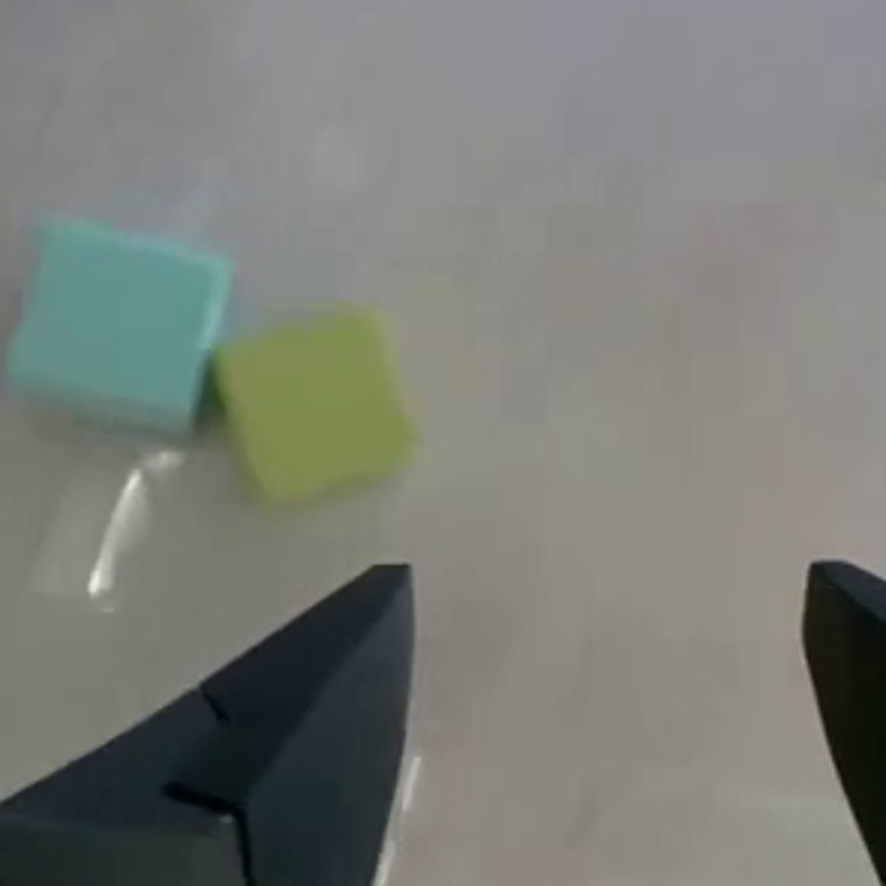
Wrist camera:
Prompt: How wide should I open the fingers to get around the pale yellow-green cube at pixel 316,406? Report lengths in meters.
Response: roughly 0.032 m

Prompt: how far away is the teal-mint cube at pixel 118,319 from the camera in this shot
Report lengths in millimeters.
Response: About 170 mm.

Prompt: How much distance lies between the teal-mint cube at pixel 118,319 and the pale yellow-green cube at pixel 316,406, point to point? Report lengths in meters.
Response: About 0.038 m, straight-line.

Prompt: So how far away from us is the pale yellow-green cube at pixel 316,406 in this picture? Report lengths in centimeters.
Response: The camera is 18.8 cm from the pale yellow-green cube at pixel 316,406.

